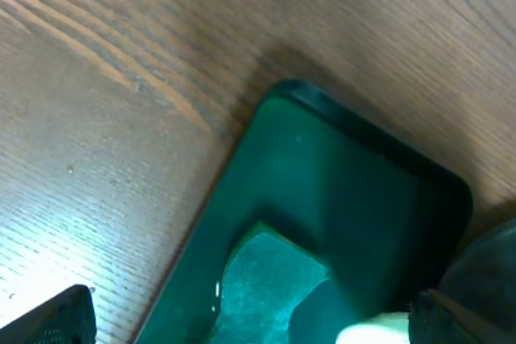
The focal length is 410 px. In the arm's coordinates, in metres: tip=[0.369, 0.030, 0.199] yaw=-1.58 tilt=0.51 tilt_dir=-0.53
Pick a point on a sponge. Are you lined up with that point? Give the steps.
Sponge: pixel (257, 294)
Going straight down, the gripper lands at: (175, 203)
Offset right in the picture ≈ 0.055 m
Offset up in the picture ≈ -0.062 m
Picture right, in the arm's axes = (cos(yaw), sin(yaw)) = (cos(-1.58), sin(-1.58)) = (-0.009, -1.000)
Picture up, in the arm's axes = (-sin(yaw), cos(yaw)) = (1.000, -0.009)
Move = offset right * picture right + offset up * picture up = 0.055 * (-0.009, -1.000) + (-0.062) * (1.000, -0.009) = (-0.062, -0.054) m
New position = tip + move = (0.369, 0.030) + (-0.062, -0.054) = (0.307, -0.024) m
Length of the move = sqrt((-0.062)^2 + (-0.054)^2) = 0.082 m
Lined up (within 0.02 m)? 0.082 >= 0.02, so no
